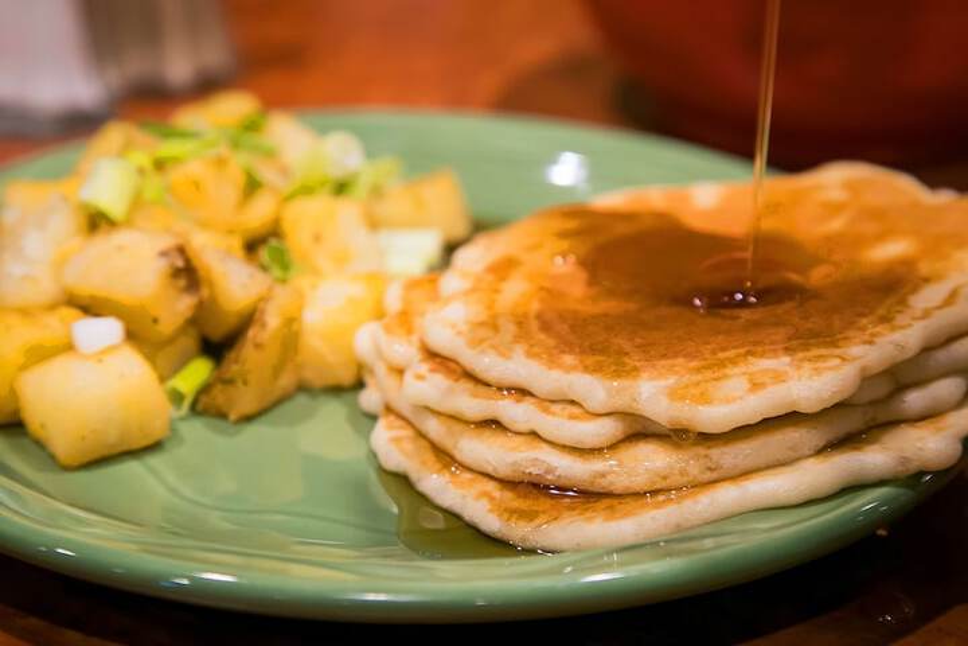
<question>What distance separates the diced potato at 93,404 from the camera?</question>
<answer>0.298 m.</answer>
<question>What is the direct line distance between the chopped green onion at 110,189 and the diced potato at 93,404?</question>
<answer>0.053 m.</answer>
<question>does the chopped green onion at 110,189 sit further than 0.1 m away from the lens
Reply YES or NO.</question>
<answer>YES.</answer>
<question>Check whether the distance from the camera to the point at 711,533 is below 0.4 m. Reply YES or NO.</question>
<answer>YES.</answer>
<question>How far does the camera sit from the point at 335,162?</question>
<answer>0.370 m.</answer>
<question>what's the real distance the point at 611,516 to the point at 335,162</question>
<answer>0.128 m.</answer>
